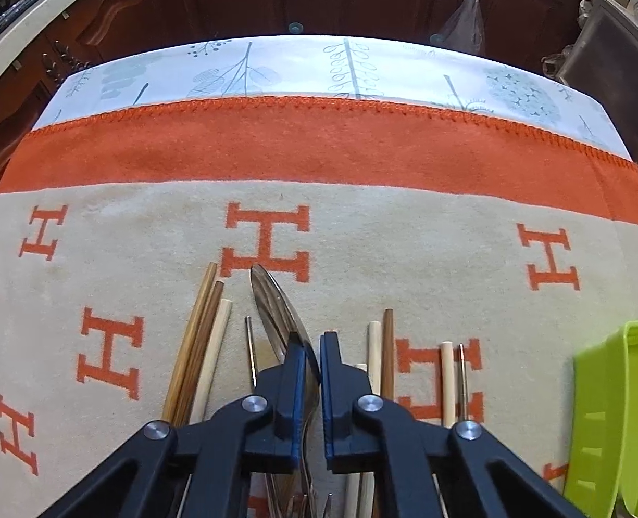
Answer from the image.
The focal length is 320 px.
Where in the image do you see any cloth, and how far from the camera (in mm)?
(140, 239), 153 millimetres
